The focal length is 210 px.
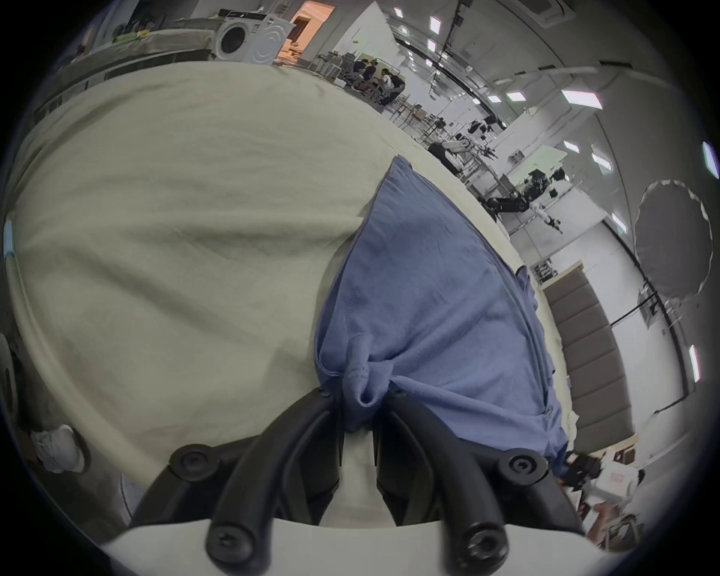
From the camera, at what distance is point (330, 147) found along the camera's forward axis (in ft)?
0.788

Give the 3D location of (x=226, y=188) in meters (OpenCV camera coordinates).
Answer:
(-0.095, -0.072, 0.122)

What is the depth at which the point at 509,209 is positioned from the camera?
2181 millimetres

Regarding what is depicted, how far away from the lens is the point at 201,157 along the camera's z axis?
117mm

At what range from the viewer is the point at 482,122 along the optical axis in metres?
2.556

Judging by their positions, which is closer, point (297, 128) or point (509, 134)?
point (297, 128)

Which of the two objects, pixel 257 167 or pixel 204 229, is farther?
pixel 257 167

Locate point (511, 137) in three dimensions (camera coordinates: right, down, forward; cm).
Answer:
(408.8, -411.0, 380.3)

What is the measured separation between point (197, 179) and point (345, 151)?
0.210m

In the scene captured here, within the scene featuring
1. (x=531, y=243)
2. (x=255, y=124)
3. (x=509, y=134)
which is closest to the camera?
(x=255, y=124)

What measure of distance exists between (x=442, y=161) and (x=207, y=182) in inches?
163.77

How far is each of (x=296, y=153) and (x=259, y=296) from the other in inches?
6.66

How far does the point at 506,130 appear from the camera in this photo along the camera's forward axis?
3795 millimetres

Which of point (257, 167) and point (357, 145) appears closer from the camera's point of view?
point (257, 167)

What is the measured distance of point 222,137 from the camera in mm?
140

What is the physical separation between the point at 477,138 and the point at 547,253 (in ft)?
7.589

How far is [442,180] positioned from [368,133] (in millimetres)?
284

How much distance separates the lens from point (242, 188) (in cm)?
13.0

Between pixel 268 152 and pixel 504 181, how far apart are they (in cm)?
416.0

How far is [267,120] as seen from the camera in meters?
0.195

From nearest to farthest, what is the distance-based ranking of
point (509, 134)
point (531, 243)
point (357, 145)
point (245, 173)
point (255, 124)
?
point (245, 173)
point (255, 124)
point (357, 145)
point (531, 243)
point (509, 134)

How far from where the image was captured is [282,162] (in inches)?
6.72

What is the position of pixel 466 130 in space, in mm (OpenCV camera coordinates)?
(1933, -2898, 2852)
